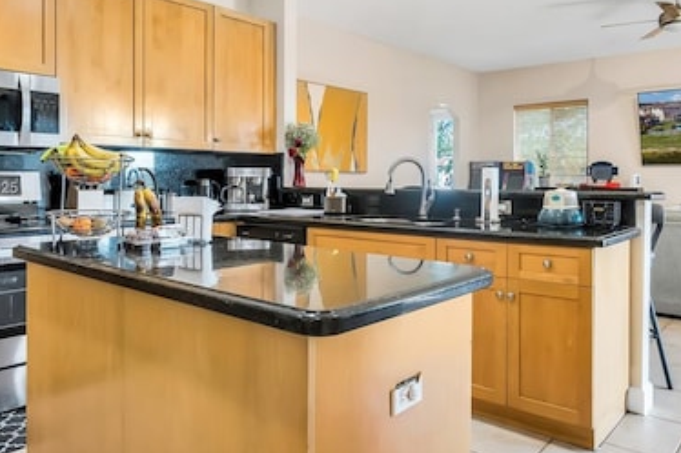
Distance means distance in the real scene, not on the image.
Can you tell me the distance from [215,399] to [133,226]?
1.02 meters

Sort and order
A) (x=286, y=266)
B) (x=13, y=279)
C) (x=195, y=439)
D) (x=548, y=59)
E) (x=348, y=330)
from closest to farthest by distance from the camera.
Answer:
(x=348, y=330), (x=195, y=439), (x=286, y=266), (x=13, y=279), (x=548, y=59)

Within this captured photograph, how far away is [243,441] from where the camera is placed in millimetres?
1183

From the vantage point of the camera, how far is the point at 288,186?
4.36 metres

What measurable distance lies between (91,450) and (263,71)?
316cm

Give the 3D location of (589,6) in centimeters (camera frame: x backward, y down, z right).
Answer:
(-528, -218, 247)

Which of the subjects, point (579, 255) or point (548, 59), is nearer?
point (579, 255)

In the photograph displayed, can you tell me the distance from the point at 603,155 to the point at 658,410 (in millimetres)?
5452

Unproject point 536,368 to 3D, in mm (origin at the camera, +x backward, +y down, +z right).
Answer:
(-2435, 612, 855)

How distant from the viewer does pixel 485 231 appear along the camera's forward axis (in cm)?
253

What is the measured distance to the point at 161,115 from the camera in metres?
3.70

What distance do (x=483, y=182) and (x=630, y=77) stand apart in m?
5.44

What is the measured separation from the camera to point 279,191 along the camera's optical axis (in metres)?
4.38

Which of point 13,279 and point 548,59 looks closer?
point 13,279

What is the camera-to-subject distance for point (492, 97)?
851cm

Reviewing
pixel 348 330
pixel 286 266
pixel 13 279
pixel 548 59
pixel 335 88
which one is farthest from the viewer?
pixel 548 59

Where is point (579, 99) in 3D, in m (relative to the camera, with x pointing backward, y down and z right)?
(-7.61, -1.80, 3.38)

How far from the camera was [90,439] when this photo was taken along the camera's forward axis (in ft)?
5.42

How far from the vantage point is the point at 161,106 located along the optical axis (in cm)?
370

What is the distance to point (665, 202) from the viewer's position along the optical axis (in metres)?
7.02

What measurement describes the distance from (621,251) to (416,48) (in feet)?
17.0

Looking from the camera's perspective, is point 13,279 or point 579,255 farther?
point 13,279

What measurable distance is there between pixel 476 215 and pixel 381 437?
7.27ft
